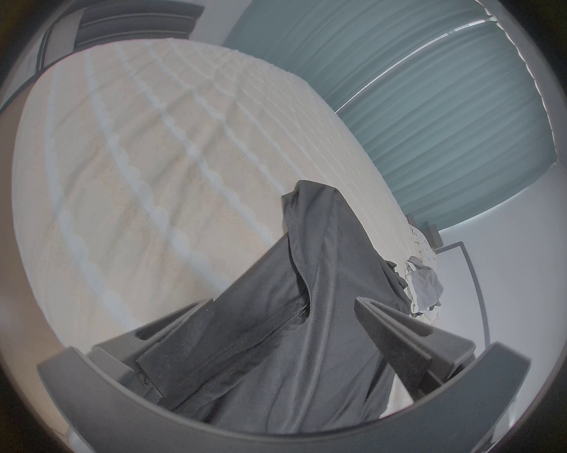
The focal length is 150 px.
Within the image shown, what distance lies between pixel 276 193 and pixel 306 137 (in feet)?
0.818

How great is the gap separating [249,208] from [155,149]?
0.127 meters

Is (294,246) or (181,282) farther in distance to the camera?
(294,246)

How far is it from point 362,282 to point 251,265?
8.68 inches

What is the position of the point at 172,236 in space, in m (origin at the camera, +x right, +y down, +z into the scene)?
(-0.096, 0.009, 0.116)

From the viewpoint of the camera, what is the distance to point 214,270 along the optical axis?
0.420 ft

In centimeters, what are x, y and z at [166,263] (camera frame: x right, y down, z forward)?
(-9.5, 3.1, 10.6)

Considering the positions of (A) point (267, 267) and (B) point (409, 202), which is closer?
(A) point (267, 267)

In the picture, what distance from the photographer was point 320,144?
1.353 ft

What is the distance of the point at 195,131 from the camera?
16.5 cm

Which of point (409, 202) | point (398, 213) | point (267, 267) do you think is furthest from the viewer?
point (409, 202)

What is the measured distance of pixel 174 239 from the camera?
11.6 centimetres

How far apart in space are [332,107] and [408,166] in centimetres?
91.7

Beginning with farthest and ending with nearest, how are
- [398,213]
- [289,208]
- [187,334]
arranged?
[398,213] > [289,208] > [187,334]

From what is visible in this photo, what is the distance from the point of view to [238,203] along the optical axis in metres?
0.170

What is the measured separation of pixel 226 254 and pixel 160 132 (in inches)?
6.50

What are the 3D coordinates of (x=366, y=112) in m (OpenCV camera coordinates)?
(0.749, -1.027, 1.073)

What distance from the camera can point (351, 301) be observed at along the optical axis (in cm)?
22.5

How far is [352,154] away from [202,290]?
0.757m

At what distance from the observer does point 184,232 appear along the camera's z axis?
124 millimetres

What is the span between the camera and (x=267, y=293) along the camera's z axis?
0.147 metres

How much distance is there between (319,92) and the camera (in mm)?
1130

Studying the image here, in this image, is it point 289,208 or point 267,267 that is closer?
point 267,267
